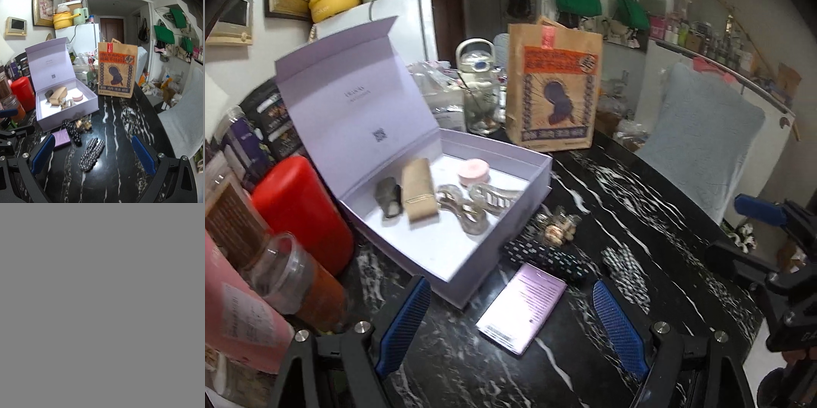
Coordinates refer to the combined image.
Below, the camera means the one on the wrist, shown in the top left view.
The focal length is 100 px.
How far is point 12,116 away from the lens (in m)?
0.258

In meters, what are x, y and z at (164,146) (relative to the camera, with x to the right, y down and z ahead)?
(0.197, 0.133, 0.228)

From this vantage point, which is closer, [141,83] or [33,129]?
[33,129]

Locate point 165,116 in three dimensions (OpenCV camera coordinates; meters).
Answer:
(0.530, 0.112, 0.667)

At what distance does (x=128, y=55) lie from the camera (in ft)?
1.057

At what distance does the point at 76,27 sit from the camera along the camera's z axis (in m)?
0.817

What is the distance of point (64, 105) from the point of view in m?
0.332

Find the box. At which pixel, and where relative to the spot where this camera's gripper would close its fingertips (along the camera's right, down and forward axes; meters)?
(67,117), offset (-0.103, 0.009, 0.177)

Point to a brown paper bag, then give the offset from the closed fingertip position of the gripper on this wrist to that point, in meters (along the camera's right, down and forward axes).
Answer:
(116,70), offset (0.072, -0.168, 0.244)

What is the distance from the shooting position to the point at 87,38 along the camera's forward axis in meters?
0.913

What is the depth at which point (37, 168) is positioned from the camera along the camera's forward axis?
0.175ft

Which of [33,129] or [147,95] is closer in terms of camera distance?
[33,129]

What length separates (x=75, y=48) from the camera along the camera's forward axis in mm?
959

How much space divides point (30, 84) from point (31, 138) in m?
0.242

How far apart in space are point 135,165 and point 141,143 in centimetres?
16.6

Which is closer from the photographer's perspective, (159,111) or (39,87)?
(39,87)

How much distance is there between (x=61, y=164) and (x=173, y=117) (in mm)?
811

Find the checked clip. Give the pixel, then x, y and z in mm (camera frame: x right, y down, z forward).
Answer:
(91, 154), at (-21, 123, 200)

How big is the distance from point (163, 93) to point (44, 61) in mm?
1983

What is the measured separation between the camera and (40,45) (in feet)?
1.153
